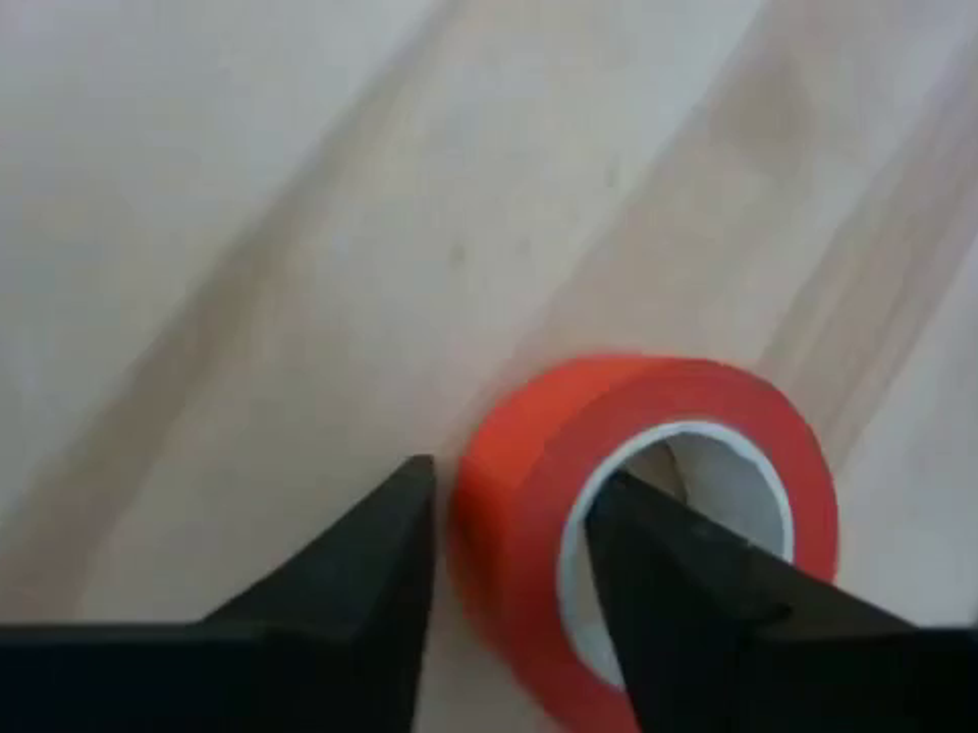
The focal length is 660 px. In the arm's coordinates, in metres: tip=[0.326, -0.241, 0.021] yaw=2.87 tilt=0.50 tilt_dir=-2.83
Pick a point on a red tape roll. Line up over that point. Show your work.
Red tape roll: at (606, 404)
Spot straight below the gripper: (512, 488)
Gap right in the image ≈ 0.004 m
Gap up in the image ≈ 0.017 m
Image right, in the arm's axes = (cos(yaw), sin(yaw)) = (cos(2.87), sin(2.87)) = (-0.963, 0.268)
Image up, in the arm's axes = (-sin(yaw), cos(yaw)) = (-0.268, -0.963)
Move = gap right × image right + gap up × image up = 0.004 × (-0.963, 0.268) + 0.017 × (-0.268, -0.963) = (-0.008, -0.015) m
Goal = tip + move = (0.326, -0.241) + (-0.008, -0.015) = (0.318, -0.256) m
Distance to move = √((-0.008)² + (-0.015)²) = 0.017 m
Already lined up (within 0.02 m)? 0.017 < 0.02, so yes
